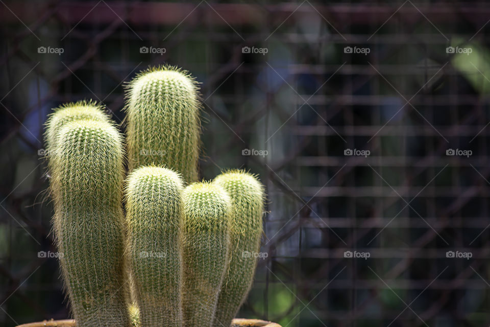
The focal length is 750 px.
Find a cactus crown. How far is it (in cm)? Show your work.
Position in the image: (164, 120)
Opposite edges: (157, 67), (185, 180)
Span in the image = √((185 - 157)² + (180 - 67)²) = 116 px
Real span ≈ 9.0 cm
Distance = focal length · real span / span in the image = 750 · 9.0 / 116 = 58.2 cm
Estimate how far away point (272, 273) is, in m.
0.74
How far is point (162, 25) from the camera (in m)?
0.73
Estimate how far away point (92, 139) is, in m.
0.53
